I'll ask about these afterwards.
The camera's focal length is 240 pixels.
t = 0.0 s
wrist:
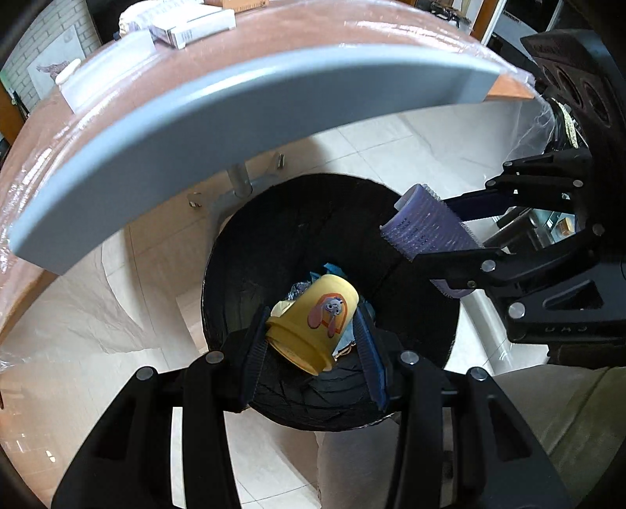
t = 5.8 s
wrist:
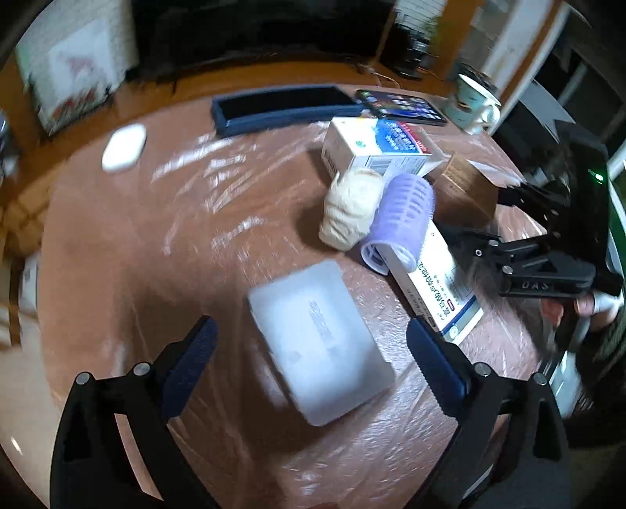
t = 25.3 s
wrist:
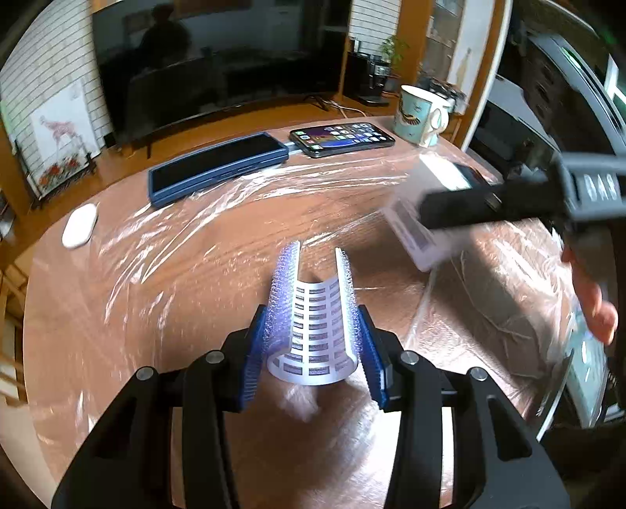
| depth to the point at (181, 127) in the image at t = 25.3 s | 930 millimeters |
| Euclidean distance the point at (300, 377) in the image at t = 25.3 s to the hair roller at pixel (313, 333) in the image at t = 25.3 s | 20 millimeters |
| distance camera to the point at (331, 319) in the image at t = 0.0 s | 97 millimeters |
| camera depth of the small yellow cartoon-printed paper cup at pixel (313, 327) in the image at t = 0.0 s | 92 millimeters |
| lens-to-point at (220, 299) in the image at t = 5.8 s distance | 137 millimeters |
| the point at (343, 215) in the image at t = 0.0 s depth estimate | 225 millimeters |
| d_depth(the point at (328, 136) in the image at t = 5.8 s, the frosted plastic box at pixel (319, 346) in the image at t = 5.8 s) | 54 millimeters |
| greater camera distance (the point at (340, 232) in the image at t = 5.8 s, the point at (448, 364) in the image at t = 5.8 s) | The point at (340, 232) in the image at t = 5.8 s |
